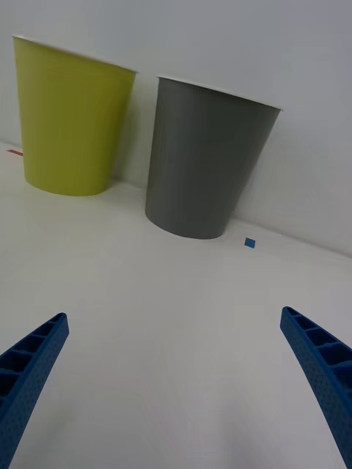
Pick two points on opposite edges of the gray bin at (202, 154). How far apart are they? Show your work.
True size ≈ 22.8 cm
Edges: (180, 235), (220, 91)
Size in the image = √((220 - 180)² + (235 - 91)²) = 149 px
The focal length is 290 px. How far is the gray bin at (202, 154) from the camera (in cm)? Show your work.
Distance from the camera = focal length · true size / size in the image = 290 · 22.8 / 149 = 44.4 cm
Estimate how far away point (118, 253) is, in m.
0.397
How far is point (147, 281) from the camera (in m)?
0.357
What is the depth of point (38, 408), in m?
0.198
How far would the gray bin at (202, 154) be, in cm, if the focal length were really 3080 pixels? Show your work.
Distance from the camera = focal length · true size / size in the image = 3080 · 22.8 / 149 = 471.3 cm
